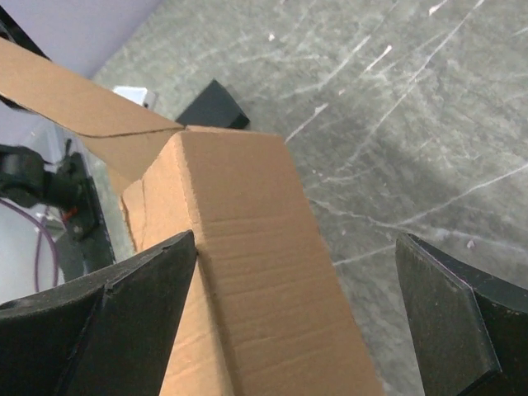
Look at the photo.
### What's the spacing between the jaw tips and the box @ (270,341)? Answer in a sentence.
It measures 4.2 cm.

